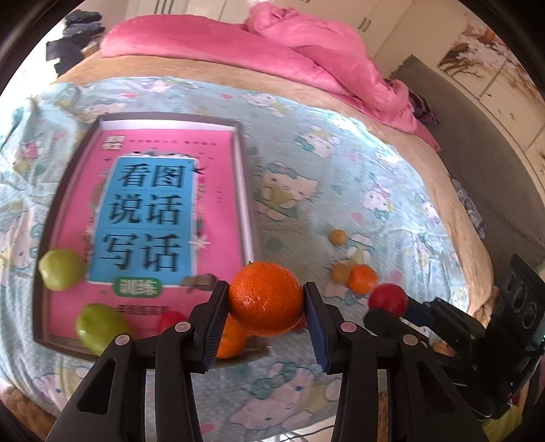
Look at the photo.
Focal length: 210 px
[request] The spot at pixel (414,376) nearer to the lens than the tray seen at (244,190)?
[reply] Yep
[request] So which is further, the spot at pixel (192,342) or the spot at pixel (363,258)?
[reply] The spot at pixel (363,258)
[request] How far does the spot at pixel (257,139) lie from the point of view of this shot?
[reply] About 33.1 cm
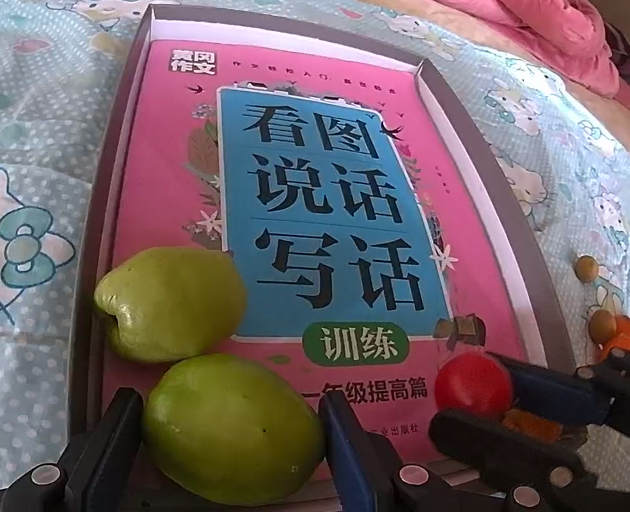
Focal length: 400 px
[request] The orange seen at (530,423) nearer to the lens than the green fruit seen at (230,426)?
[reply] Nope
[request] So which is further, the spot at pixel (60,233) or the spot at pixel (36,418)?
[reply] The spot at pixel (60,233)
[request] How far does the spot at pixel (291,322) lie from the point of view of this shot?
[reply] About 16.1 cm
